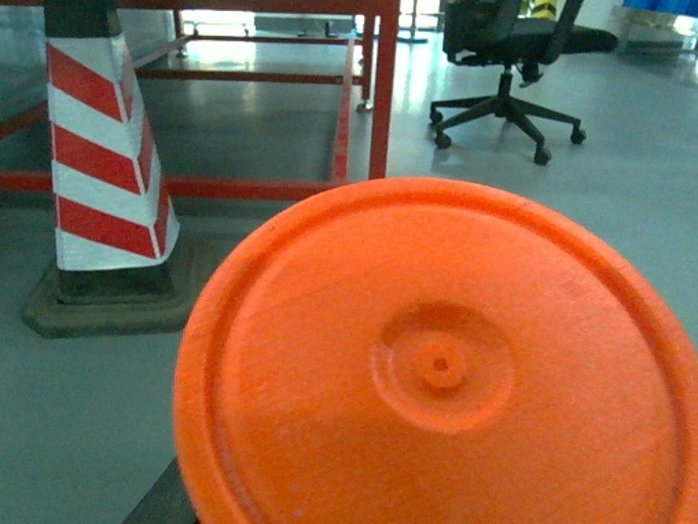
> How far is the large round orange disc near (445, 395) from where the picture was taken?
About 6.9 cm.
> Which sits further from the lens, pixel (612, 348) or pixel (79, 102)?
Pixel (79, 102).
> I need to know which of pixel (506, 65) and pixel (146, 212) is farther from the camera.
Pixel (506, 65).
